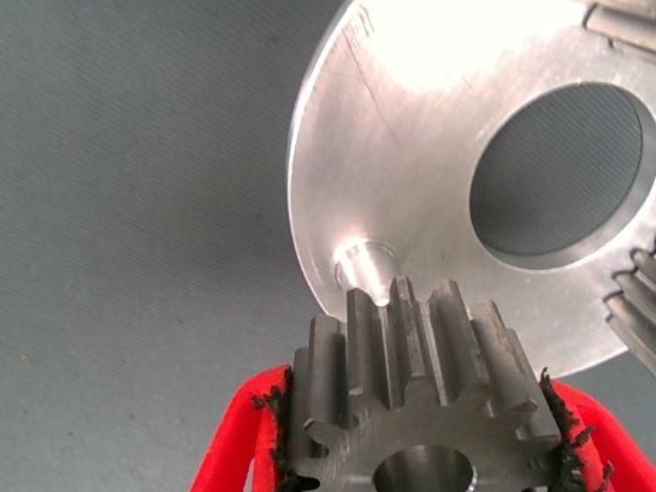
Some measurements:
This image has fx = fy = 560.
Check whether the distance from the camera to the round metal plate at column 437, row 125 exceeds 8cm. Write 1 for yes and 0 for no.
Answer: 1
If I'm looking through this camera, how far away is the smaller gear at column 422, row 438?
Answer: 7.7cm or so.
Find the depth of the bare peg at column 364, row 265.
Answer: Close to 13.6cm.
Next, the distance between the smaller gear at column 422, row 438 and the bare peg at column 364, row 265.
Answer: roughly 6.4cm
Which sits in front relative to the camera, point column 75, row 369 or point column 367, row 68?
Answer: It looks like point column 367, row 68 is nearer.
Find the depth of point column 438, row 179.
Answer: It's about 13.3cm away.
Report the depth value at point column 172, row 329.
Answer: Roughly 15.4cm.
